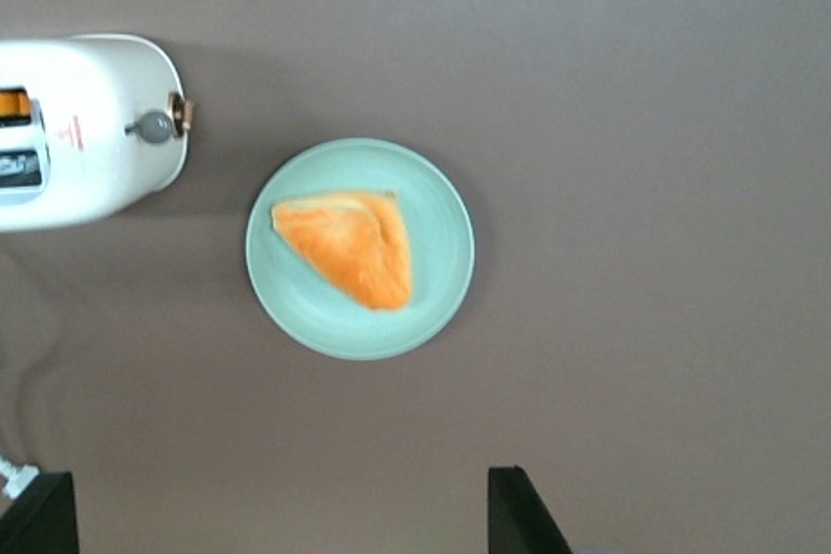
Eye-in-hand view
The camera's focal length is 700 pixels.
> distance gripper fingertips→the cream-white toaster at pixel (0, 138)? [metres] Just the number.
0.39
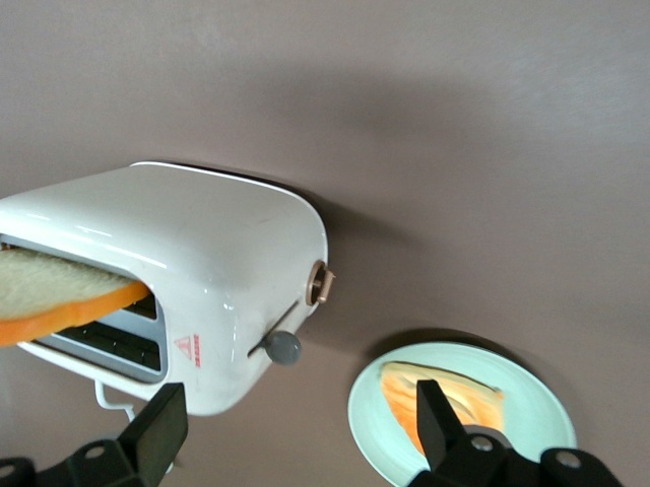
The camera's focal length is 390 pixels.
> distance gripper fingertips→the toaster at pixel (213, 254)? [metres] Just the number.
0.11
